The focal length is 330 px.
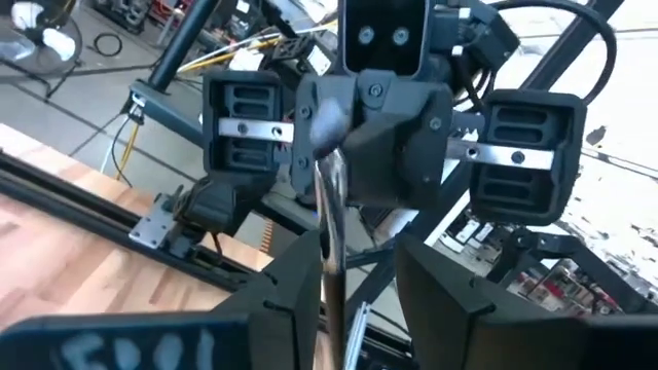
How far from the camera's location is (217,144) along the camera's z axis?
0.622 feet

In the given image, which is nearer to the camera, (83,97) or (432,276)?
(432,276)

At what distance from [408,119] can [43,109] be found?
3045 millimetres

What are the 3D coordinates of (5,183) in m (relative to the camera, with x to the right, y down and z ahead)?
(-0.503, -0.007, 0.509)

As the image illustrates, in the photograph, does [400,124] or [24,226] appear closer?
[400,124]

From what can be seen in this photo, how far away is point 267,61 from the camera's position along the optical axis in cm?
52.0

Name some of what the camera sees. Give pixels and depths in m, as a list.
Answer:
- brush [331, 247]: 0.096 m

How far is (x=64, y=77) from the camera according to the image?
2.713 meters

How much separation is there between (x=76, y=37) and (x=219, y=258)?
9.579ft

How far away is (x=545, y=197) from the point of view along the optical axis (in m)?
0.160

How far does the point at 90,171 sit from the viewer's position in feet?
2.184

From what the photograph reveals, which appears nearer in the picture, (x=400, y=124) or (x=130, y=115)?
(x=400, y=124)

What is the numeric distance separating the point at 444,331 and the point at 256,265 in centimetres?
69.8

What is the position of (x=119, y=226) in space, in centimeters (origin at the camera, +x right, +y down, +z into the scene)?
(-36.9, 6.7, 57.5)

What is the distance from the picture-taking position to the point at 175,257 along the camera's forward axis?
0.589m

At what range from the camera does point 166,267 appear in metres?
0.582

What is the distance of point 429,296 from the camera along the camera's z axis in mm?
78

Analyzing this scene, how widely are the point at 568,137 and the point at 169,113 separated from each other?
0.881m
